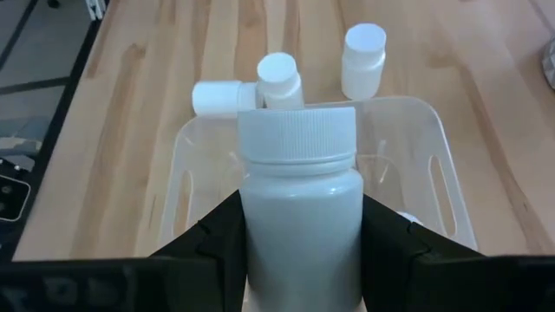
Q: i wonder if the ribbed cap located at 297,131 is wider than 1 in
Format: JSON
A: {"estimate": false}
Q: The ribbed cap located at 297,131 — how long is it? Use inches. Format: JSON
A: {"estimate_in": 1.2}
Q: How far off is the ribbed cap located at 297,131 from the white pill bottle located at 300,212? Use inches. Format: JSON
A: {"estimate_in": 0.8}
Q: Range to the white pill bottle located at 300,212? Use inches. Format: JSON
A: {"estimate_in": 2.8}
